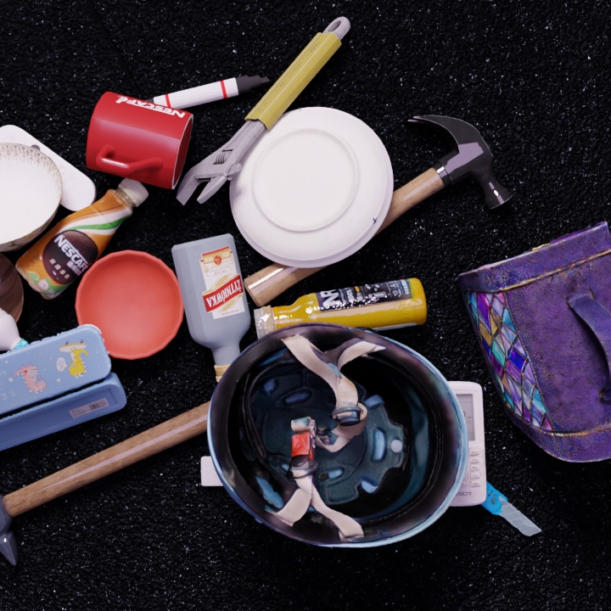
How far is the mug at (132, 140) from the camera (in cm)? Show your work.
Endpoints: (88, 127), (187, 152)
Real span ~ 10.9 cm
Apparent span = sqrt((187 - 88)**2 + (152 - 127)**2) = 102 px
Focal length ~ 780 px
Depth = focal length * real span / apparent span = 780 * 10.9 / 102 = 83.4 cm
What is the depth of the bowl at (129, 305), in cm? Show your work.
Endpoints: (129, 250), (129, 360)
Real span ~ 12.5 cm
Apparent span = 360 - 250 = 110 px
Depth = focal length * real span / apparent span = 780 * 12.5 / 110 = 88.6 cm
